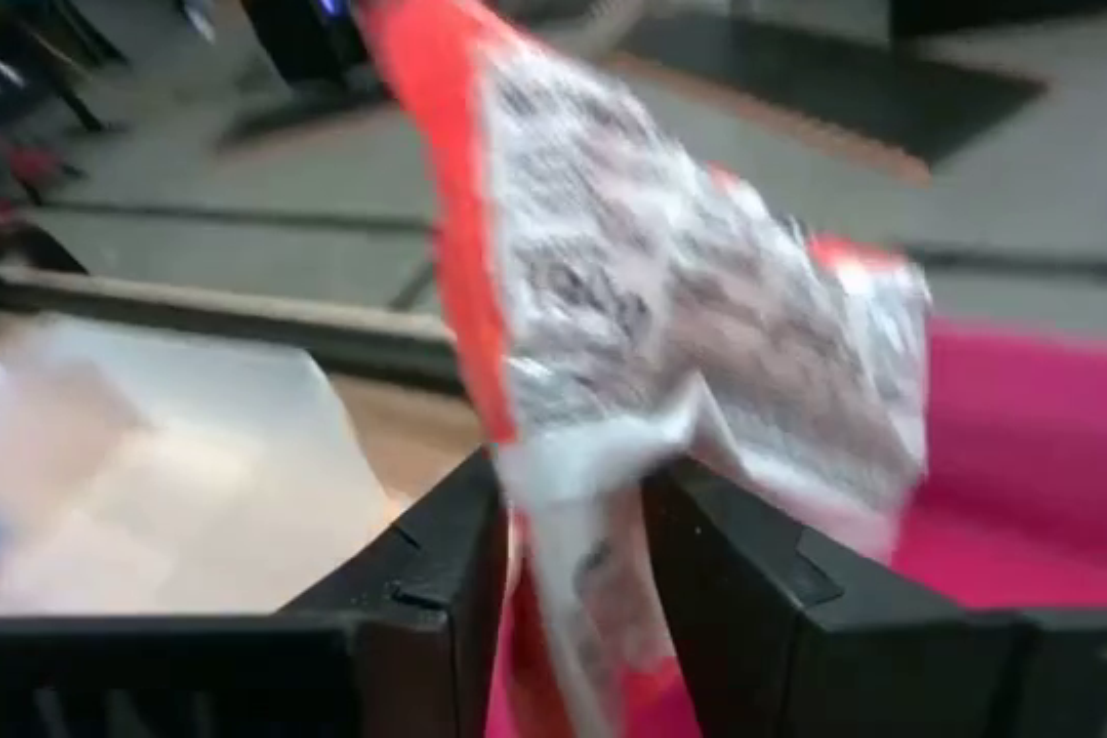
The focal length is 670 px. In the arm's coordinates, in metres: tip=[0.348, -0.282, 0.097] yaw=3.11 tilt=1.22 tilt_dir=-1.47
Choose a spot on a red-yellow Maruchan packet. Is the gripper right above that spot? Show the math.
Red-yellow Maruchan packet: at (679, 329)
Going straight down, the gripper lands at: (590, 483)
Error right in the picture ~ 0.020 m
Error up in the picture ~ 0.011 m
Picture right, in the arm's axes = (cos(yaw), sin(yaw)) = (cos(3.11), sin(3.11)) = (-1.000, 0.032)
Picture up, in the arm's axes = (-sin(yaw), cos(yaw)) = (-0.032, -1.000)
Move = error right * picture right + error up * picture up = 0.020 * (-1.000, 0.032) + 0.011 * (-0.032, -1.000) = (-0.020, -0.010) m
New position = tip + move = (0.348, -0.282) + (-0.020, -0.010) = (0.328, -0.292) m
Distance to move = sqrt((-0.020)**2 + (-0.010)**2) = 0.022 m
Lined up (within 0.02 m)? 0.022 >= 0.02, so no
